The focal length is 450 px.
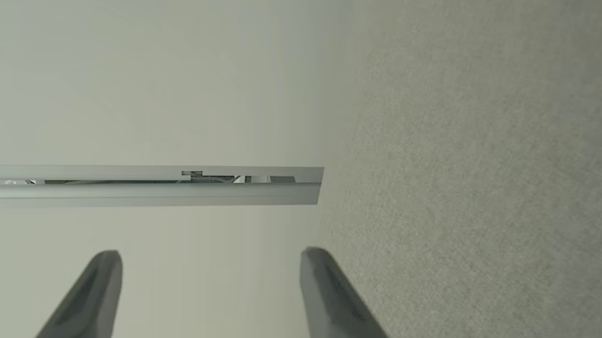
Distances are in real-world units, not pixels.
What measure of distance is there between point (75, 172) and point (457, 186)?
640 mm

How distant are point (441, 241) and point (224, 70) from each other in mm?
508

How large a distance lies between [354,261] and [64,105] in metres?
0.525

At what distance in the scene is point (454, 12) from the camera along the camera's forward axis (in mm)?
236

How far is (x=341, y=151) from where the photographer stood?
386 millimetres

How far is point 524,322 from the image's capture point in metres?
0.178

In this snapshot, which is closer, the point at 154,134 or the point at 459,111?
the point at 459,111

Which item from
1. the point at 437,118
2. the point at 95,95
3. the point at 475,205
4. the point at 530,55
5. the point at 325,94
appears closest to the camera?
the point at 530,55

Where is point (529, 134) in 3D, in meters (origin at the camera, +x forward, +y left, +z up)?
(0.183, -0.081, 0.012)

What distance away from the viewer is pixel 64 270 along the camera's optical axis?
744 mm

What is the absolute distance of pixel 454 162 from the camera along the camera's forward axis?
22.6cm

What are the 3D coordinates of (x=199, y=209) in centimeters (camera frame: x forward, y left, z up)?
(75.9, 17.8, -7.0)

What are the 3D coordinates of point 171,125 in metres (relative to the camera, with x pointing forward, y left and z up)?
(0.691, 0.204, 0.070)

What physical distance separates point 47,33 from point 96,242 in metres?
0.356

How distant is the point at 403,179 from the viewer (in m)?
0.271

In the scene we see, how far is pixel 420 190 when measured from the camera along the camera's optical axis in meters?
0.253

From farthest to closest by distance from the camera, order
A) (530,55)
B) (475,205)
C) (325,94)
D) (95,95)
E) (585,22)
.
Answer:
1. (325,94)
2. (95,95)
3. (475,205)
4. (530,55)
5. (585,22)

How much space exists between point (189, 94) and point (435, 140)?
1.644 ft

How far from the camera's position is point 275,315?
35.31 inches

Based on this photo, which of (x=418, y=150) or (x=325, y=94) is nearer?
(x=418, y=150)

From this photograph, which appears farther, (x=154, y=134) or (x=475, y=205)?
(x=154, y=134)

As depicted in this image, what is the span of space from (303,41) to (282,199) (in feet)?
0.869

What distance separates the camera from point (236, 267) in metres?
0.827
